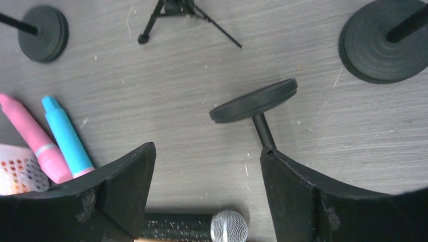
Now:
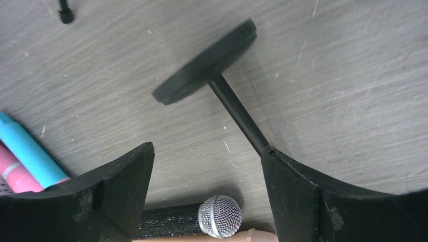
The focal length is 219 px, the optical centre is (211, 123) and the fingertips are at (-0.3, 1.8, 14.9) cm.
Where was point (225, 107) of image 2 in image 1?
[259, 136]
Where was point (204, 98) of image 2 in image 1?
[240, 126]
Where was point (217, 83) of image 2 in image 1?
[261, 117]
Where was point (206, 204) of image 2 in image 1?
[219, 216]
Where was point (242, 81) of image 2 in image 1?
[271, 121]
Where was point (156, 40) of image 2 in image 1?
[210, 74]
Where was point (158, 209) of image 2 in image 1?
[171, 214]
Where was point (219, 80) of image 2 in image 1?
[261, 116]
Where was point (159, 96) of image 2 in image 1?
[219, 116]
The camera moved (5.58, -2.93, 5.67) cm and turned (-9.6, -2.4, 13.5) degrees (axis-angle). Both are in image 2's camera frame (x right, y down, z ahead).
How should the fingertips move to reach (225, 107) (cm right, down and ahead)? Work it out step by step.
Match in image 1: (259, 136)
Lens distortion: small
Corrected for the turn = (259, 136) rotated by (9.6, 2.4, -13.5) degrees = (266, 87)
Disparity in x = 266 − 225 = 41 px
Pixels from centre = 266 − 211 = 55 px
Depth = (focal length × move right − pixels from centre × move ahead) / disparity = (219 × 5.58 − 55 × 5.67) / 41 = (1222.02 − 311.85) / 41 = 910.17 / 41 = 22.2 cm
Right of the camera = (x − centre x) × depth / focal length = (225 − 211) × 22.2 / 219 = 1.4 cm
Down from the camera = (y − centre y) × depth / focal length = (107 − 123) × 22.2 / 219 = -1.6 cm
Offset = (right, down, depth) − fingertips = (1.4, -1.6, 22.2) − (-0.3, 1.8, 14.9) = (1.7, -3.4, 7.3) cm
Between the fingers? no
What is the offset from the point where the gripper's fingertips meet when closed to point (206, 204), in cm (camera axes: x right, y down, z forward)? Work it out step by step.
Match in image 1: (219, 216)
Lens distortion: small
Corrected for the turn = (219, 216) rotated by (9.6, 2.4, -13.5) degrees = (244, 171)
Disparity in x = 244 − 206 = 38 px
Pixels from centre = 244 − 211 = 33 px
Depth = (focal length × move right − pixels from centre × move ahead) / disparity = (219 × 5.58 − 33 × 5.67) / 38 = (1222.02 − 187.11) / 38 = 1034.91 / 38 = 27.2 cm
Right of the camera = (x − centre x) × depth / focal length = (206 − 211) × 27.2 / 219 = -0.6 cm
Down from the camera = (y − centre y) × depth / focal length = (204 − 123) × 27.2 / 219 = 10.1 cm
Offset = (right, down, depth) − fingertips = (-0.6, 10.1, 27.2) − (-0.3, 1.8, 14.9) = (-0.3, 8.3, 12.3) cm
Between the fingers? no
